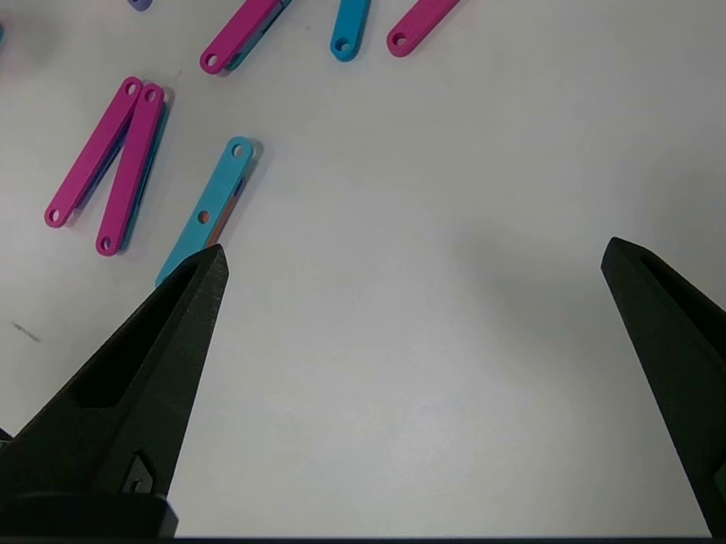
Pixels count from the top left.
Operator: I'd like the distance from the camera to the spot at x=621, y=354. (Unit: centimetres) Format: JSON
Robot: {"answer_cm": 25.0}
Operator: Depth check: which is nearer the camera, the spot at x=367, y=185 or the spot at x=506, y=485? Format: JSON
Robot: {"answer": "spot at x=506, y=485"}
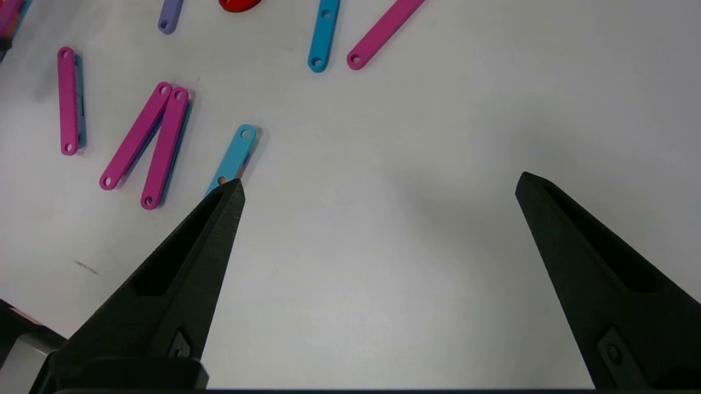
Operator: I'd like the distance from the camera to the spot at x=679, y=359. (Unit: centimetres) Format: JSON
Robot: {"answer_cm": 6.8}
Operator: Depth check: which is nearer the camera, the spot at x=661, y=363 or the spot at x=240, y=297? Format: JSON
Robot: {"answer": "spot at x=661, y=363"}
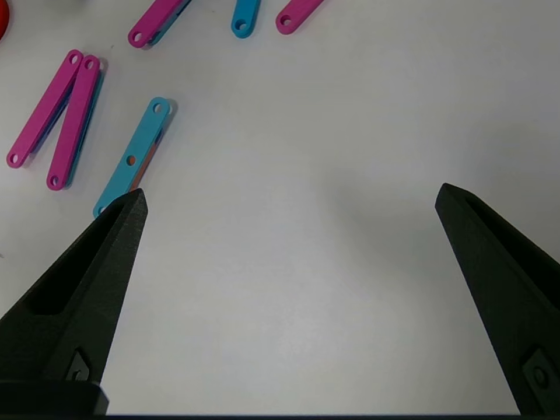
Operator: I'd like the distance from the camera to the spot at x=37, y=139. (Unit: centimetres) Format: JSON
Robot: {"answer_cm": 35.1}
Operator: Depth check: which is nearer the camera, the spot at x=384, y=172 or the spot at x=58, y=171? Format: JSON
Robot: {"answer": "spot at x=384, y=172"}
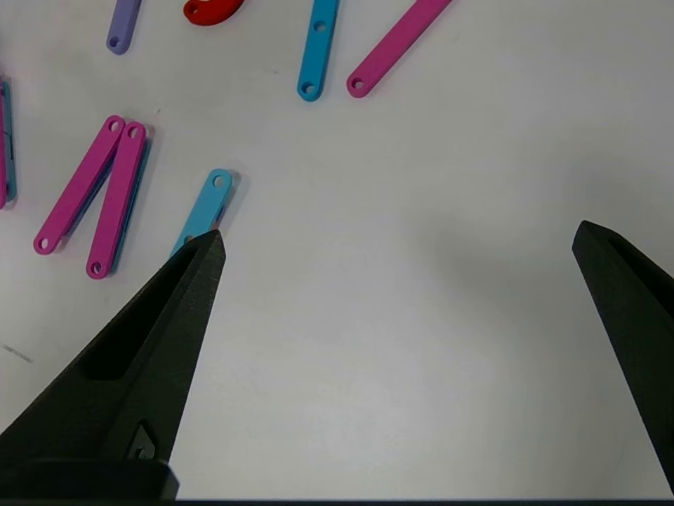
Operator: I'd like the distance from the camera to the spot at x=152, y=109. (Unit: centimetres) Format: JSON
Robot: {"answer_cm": 39.1}
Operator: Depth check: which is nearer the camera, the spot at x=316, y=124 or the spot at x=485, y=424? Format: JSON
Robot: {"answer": "spot at x=485, y=424"}
